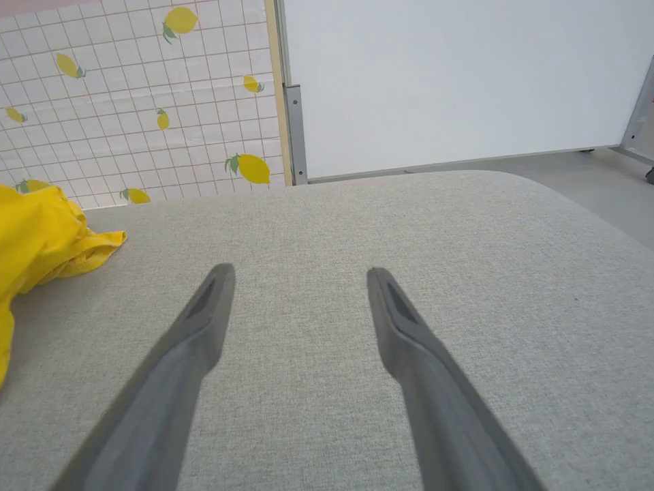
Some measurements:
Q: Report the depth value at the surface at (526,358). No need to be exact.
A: About 22cm.
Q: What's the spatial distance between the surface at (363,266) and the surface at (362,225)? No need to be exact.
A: About 7cm.
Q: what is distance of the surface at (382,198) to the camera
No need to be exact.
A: Depth: 39cm.
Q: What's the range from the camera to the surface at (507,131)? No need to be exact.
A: Roughly 119cm from the viewpoint.
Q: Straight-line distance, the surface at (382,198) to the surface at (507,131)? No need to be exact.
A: My estimate is 101cm.
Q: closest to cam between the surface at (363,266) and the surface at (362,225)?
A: The surface at (363,266) is nearer.
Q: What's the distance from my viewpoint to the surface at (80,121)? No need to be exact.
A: I'd estimate 77cm.
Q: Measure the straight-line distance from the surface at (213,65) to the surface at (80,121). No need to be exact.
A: About 37cm, straight-line.
